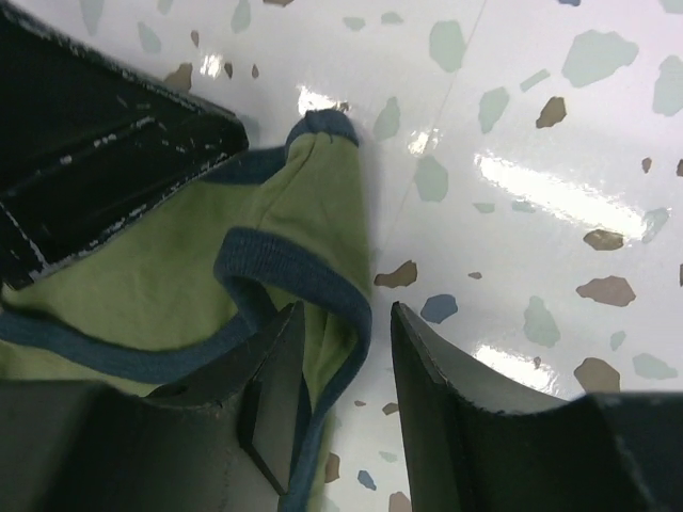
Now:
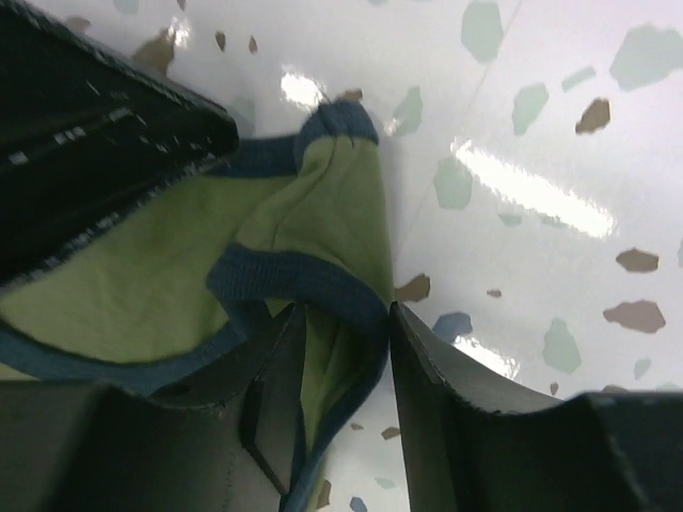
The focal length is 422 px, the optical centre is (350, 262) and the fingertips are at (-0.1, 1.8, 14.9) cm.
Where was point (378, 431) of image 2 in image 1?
[379, 407]
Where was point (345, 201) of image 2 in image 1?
[324, 189]
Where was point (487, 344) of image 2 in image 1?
[472, 322]
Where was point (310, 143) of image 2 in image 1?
[294, 139]
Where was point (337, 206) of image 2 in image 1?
[318, 194]
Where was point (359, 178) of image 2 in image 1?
[336, 170]
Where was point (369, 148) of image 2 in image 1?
[348, 146]
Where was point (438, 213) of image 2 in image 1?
[419, 206]
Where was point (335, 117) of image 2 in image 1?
[318, 120]
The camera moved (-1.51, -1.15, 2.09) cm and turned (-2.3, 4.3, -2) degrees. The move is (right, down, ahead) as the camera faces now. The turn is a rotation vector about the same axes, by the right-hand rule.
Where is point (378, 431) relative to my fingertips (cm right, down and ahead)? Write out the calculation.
In image 1: (379, 407)
Lens distortion: small
Without the rotation = (379, 407) rotated by (2.3, -4.3, 2) degrees = (342, 388)
Disparity in y = 388 - 431 = -43 px
Pixels from centre = 388 - 262 = 126 px
Depth = (focal length × move down - pixels from centre × move ahead) / disparity = (422 × (-1.15) - 126 × 2.09) / (-43) = (-485.3 - 263.34) / (-43) = -748.64 / (-43) = 17.4 cm
Right of the camera = (x - centre x) × depth / focal length = (378 - 350) × 17.4 / 422 = 1.2 cm
Down from the camera = (y - centre y) × depth / focal length = (431 - 262) × 17.4 / 422 = 7.0 cm
From the fingertips = (right, down, depth) - fingertips = (1.2, 7.0, 17.4) - (-0.1, 1.8, 14.9) = (1.3, 5.2, 2.5) cm
If I closed now, would that point be between the fingertips? no
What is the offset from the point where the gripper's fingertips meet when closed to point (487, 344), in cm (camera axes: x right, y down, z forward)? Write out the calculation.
In image 1: (472, 322)
Lens distortion: small
Without the rotation = (472, 322) rotated by (2.3, -4.3, 2) degrees = (436, 307)
Disparity in x = 436 - 487 = -51 px
Pixels from centre = 436 - 350 = 86 px
Depth = (focal length × move right - pixels from centre × move ahead) / disparity = (422 × (-1.51) - 86 × 2.09) / (-51) = (-637.22 - 179.74) / (-51) = -816.96 / (-51) = 16.0 cm
Right of the camera = (x - centre x) × depth / focal length = (487 - 350) × 16.0 / 422 = 5.2 cm
Down from the camera = (y - centre y) × depth / focal length = (344 - 262) × 16.0 / 422 = 3.1 cm
From the fingertips = (right, down, depth) - fingertips = (5.2, 3.1, 16.0) - (-0.1, 1.8, 14.9) = (5.3, 1.3, 1.1) cm
If I closed now, would that point be between the fingertips? no
